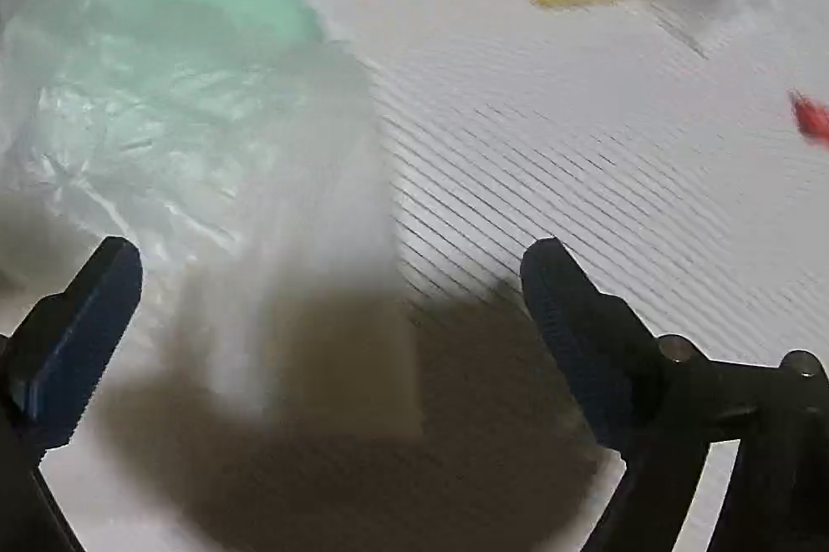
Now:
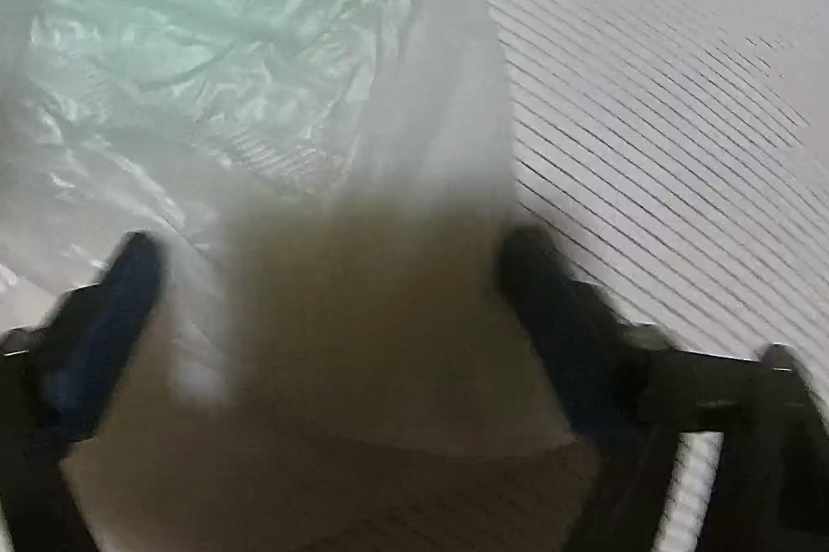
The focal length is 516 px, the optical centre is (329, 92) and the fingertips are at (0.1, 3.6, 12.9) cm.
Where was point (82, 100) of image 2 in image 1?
[73, 151]
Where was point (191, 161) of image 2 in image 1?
[148, 204]
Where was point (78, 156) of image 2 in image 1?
[67, 193]
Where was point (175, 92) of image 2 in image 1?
[141, 152]
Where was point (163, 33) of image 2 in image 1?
[135, 110]
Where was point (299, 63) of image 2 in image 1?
[229, 139]
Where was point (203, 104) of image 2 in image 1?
[159, 163]
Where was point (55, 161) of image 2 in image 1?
[50, 195]
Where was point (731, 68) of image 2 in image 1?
[620, 142]
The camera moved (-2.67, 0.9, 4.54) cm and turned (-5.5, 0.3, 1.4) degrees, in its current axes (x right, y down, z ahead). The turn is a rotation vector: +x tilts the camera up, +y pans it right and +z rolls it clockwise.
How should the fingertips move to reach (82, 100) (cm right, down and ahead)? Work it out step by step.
Same point in image 1: (73, 151)
Lens distortion: too large to triangulate
Depth by eye ~ 14.1 cm
Right of the camera ~ -7.4 cm
Down from the camera ~ 0.2 cm
From the fingertips = (right, down, depth) - fingertips = (-7.4, 0.2, 14.1) - (0.1, 3.6, 12.9) = (-7.5, -3.4, 1.2) cm
Between the fingers? no
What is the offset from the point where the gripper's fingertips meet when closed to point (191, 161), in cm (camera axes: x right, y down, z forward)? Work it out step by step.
Same point in image 1: (148, 204)
Lens distortion: too large to triangulate
Depth by eye ~ 13.7 cm
Right of the camera ~ -3.8 cm
Down from the camera ~ 1.9 cm
From the fingertips = (right, down, depth) - fingertips = (-3.8, 1.9, 13.7) - (0.1, 3.6, 12.9) = (-3.9, -1.7, 0.8) cm
Between the fingers? maybe
